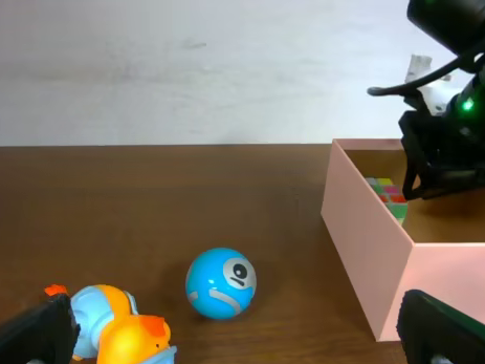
> Determine where the blue ball lies with respect to the gripper's fingertips, reporting x, y, z in inches with camera axes x right, y down, z forward.
[-0.6, 1.3, 6.5]
